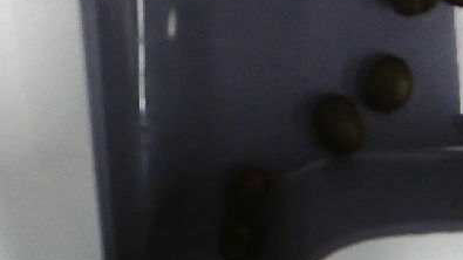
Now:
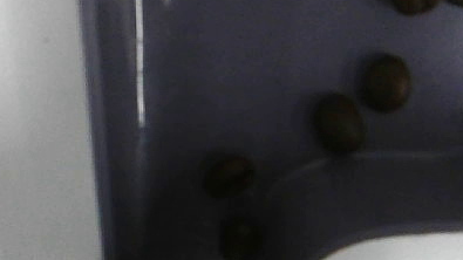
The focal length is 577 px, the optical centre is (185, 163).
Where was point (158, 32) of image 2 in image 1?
moved
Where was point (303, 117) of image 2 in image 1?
moved
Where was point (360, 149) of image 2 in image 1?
moved
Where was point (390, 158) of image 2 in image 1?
moved
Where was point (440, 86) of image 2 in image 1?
moved
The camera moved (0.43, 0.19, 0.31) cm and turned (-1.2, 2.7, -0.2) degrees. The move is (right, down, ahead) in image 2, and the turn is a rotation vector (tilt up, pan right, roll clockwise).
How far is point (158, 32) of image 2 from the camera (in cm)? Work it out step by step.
Match in image 1: it moved, so can't triangulate
Depth by eye ≈ 11.5 cm
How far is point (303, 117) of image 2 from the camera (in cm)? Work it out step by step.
Match in image 1: it moved, so can't triangulate
Depth by eye ≈ 12.4 cm
